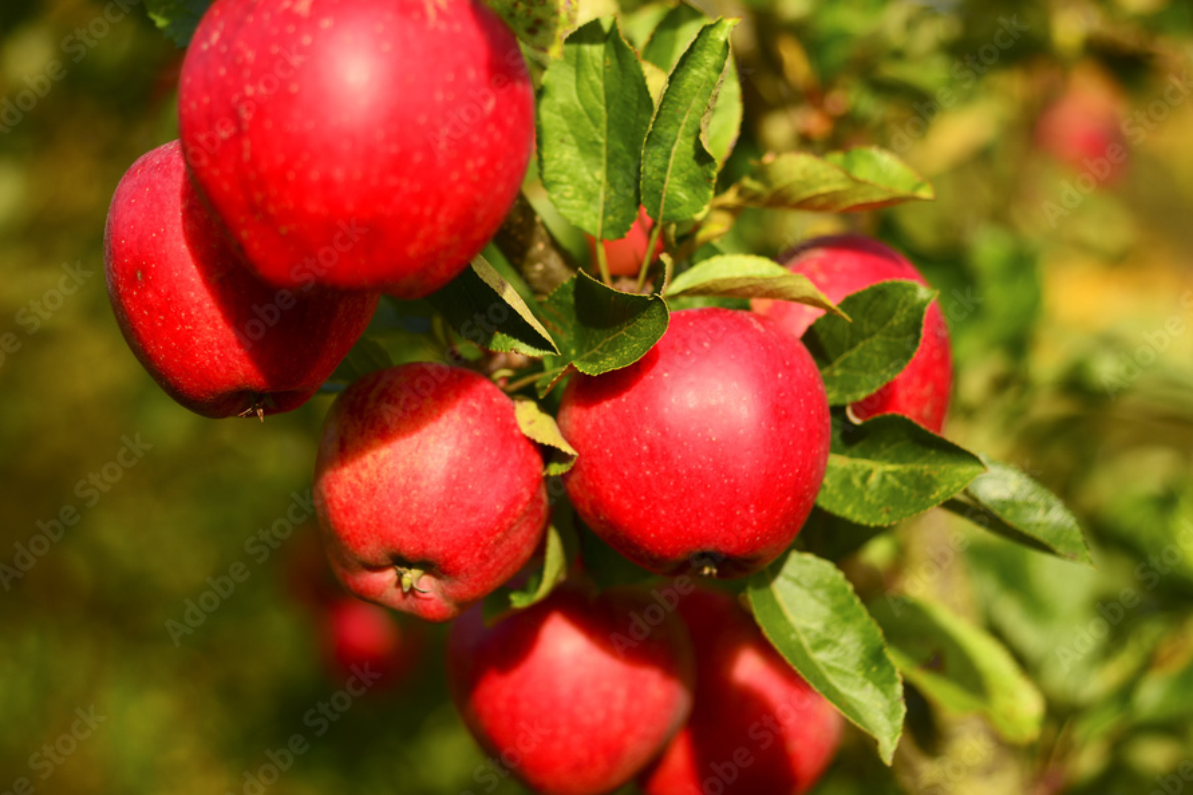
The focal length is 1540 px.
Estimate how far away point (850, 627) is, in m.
0.397
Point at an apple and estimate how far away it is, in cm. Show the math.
Position in the image: (355, 126)
Edges: (184, 64), (521, 182)
Size in pixels = sqrt((521 - 184)^2 + (182 - 64)^2) = 357 px
Physical size: about 7.1 cm
Distance from the camera = focal length * physical size / size in pixels = 1540 * 7.1 / 357 = 30.6 cm
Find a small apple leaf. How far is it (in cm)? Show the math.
Position in the image: (593, 130)
Edges: (593, 20), (593, 234)
Size in pixels = 234 - 20 = 214 px
Physical size: about 5.4 cm
Distance from the camera = focal length * physical size / size in pixels = 1540 * 5.4 / 214 = 38.9 cm
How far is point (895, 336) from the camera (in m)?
0.392
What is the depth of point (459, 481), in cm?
37.0
